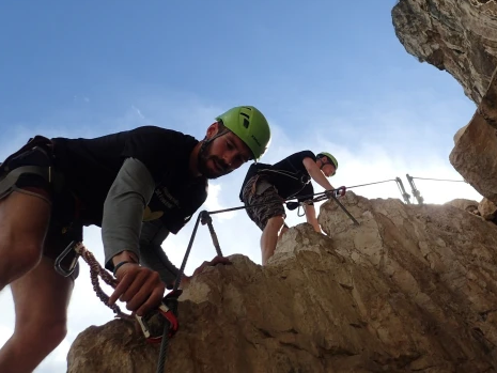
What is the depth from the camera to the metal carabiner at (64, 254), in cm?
276.4
